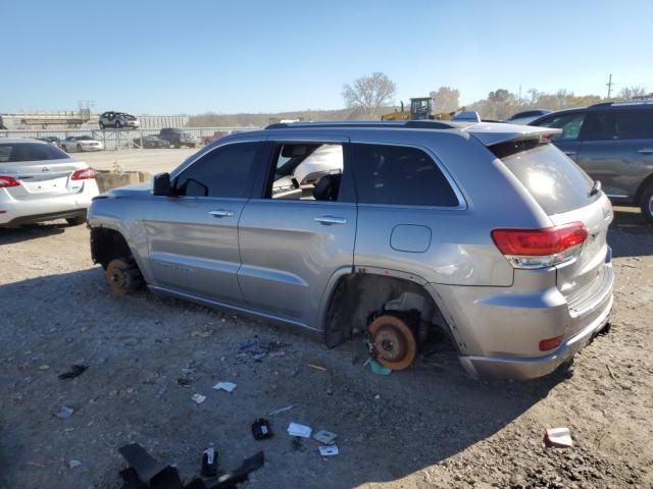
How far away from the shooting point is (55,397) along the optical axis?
11.7ft

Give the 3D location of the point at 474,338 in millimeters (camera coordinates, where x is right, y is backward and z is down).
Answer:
(896, -3113, 569)

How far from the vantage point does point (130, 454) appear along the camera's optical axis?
2730 mm

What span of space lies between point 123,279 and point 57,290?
993mm

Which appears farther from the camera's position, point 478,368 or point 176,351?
point 176,351

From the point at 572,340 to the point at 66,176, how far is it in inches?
310

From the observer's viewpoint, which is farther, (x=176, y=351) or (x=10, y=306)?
(x=10, y=306)

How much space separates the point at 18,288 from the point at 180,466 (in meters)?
4.14

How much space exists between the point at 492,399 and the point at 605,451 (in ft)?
2.37

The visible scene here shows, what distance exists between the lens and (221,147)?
14.7 ft

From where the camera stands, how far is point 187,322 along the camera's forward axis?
4.79m

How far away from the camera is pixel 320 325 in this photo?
3834 millimetres

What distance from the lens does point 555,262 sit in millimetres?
2930

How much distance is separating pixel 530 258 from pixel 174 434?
2335mm

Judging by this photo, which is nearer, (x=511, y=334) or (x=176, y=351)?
(x=511, y=334)

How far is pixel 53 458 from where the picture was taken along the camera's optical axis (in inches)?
115

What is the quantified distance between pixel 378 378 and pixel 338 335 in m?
0.44

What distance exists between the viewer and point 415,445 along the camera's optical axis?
3000mm

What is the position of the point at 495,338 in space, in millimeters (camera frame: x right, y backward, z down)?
(1000, -3055, 559)

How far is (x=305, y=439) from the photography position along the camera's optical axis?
307cm

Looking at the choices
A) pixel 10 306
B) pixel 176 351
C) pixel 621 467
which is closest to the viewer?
pixel 621 467

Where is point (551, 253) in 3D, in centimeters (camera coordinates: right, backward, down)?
(126, -290, 5)

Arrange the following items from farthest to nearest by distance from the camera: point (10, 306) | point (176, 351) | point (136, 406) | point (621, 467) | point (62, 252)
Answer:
1. point (62, 252)
2. point (10, 306)
3. point (176, 351)
4. point (136, 406)
5. point (621, 467)
